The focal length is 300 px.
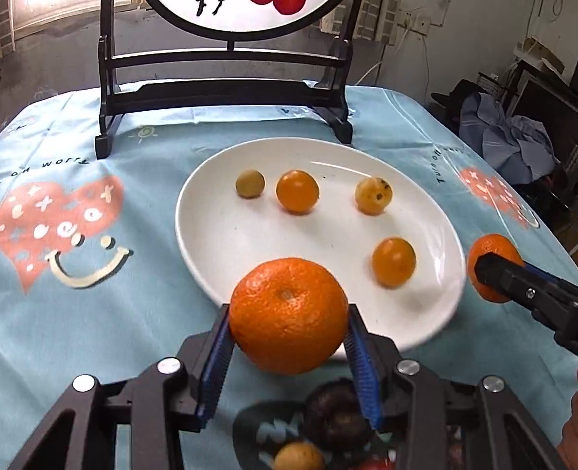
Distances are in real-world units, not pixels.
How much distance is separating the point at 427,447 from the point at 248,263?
19.6 cm

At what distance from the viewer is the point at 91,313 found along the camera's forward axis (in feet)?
0.57

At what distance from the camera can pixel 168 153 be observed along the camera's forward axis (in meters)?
0.31

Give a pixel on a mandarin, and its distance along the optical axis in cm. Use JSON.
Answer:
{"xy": [288, 315], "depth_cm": 9.9}

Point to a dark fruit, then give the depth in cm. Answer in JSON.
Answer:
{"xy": [336, 416], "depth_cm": 14.5}

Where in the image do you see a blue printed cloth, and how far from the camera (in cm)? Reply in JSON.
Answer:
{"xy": [47, 315], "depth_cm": 16.0}

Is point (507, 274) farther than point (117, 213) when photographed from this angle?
No

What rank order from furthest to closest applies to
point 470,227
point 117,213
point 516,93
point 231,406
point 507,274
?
point 516,93 > point 470,227 > point 117,213 > point 231,406 > point 507,274

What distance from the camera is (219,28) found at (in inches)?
12.45

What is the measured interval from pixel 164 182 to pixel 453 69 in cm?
141.8

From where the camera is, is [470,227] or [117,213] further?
[470,227]

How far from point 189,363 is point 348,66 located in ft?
1.44

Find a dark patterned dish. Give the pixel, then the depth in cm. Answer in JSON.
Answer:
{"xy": [336, 469], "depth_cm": 13.6}

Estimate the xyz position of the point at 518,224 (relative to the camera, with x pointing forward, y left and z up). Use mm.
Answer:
(340, -337, 15)

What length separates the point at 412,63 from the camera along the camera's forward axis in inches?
40.81

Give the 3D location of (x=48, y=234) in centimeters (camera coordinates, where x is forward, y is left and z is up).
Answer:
(20.5, 22.0, 0.1)

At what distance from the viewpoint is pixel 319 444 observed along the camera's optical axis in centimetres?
13.9

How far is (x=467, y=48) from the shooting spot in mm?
1013

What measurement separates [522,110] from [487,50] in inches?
13.80

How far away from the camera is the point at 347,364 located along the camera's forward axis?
0.18m

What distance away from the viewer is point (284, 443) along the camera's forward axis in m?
0.14

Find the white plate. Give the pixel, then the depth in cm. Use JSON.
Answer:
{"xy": [240, 247], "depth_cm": 23.9}
